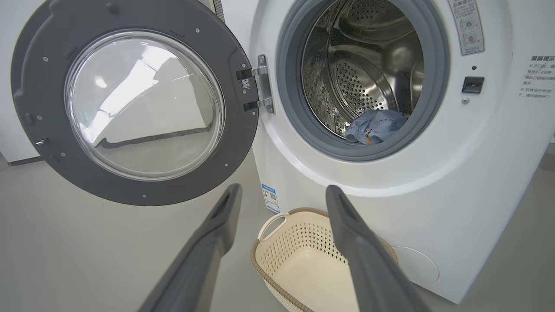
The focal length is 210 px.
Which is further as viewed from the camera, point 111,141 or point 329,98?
point 329,98

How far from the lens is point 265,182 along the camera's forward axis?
0.690 m

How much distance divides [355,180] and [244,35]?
1.301 ft

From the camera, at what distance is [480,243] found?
33.0 cm

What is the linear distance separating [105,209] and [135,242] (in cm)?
33.3

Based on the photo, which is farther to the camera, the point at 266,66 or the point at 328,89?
the point at 328,89

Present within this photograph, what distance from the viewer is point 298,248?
23.23 inches

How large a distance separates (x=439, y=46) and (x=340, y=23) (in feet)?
1.331

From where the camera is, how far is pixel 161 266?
2.041ft

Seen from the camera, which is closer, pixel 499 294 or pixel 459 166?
pixel 459 166

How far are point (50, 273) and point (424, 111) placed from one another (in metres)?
1.099

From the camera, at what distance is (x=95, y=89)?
1.126 feet

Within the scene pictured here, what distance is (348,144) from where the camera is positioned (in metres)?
0.494

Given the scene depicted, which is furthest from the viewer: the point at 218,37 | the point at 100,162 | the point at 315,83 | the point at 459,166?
the point at 315,83

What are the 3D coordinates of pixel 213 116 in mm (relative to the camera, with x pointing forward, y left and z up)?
(461, 138, 85)

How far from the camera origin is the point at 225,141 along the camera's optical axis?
50.2 centimetres

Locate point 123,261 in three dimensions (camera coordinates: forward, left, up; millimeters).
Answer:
(658, 489, -337)

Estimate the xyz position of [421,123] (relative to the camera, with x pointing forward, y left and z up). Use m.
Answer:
(0.329, -0.223, 0.050)

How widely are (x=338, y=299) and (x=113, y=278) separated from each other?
0.636 meters

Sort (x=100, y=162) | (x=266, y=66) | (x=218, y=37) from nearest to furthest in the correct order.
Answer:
(x=100, y=162)
(x=218, y=37)
(x=266, y=66)

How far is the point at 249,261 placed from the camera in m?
0.601

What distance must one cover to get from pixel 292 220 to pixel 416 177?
12.19 inches

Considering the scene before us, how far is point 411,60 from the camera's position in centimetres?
58.3
